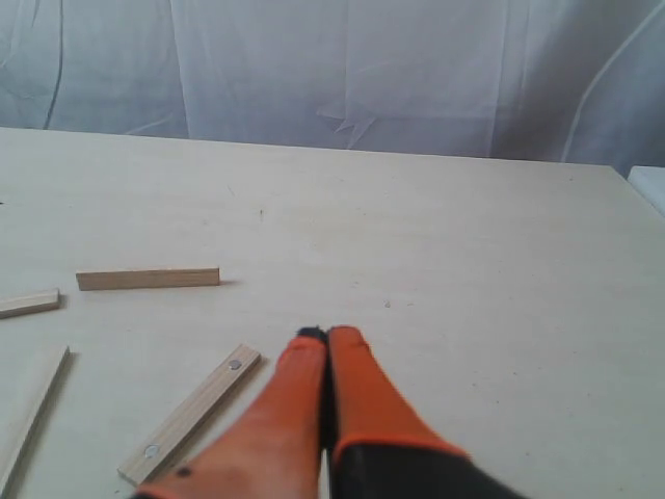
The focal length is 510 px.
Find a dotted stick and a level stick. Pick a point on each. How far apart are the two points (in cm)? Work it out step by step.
Dotted stick: pixel (189, 415), depth ≈ 31.7 cm
Level stick: pixel (149, 277), depth ≈ 41.9 cm
Gap across the image ≈ 9.7 cm
Depth gap = 41.9 - 31.7 = 10.2 cm
Total distance = sqrt(gap across the image^2 + depth gap^2) = sqrt(9.7^2 + 10.2^2) = 14.1 cm
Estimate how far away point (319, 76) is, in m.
0.767
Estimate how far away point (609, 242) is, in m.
0.516
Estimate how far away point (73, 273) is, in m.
0.432
